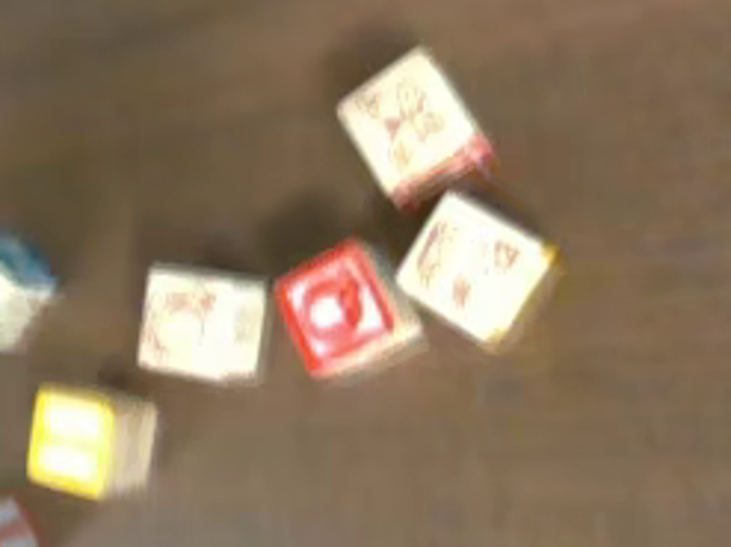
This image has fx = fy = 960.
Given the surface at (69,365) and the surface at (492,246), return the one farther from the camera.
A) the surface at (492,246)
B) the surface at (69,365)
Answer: B) the surface at (69,365)
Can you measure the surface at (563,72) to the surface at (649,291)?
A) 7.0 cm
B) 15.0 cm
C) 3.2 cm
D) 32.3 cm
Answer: A) 7.0 cm
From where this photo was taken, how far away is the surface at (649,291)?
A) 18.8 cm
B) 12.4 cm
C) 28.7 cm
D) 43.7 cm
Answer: C) 28.7 cm
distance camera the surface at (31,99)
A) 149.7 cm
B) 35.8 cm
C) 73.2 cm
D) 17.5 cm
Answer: B) 35.8 cm
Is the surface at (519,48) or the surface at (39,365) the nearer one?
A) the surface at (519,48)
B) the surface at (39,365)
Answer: A) the surface at (519,48)
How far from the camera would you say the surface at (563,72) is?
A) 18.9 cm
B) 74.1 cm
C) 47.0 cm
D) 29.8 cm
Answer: D) 29.8 cm
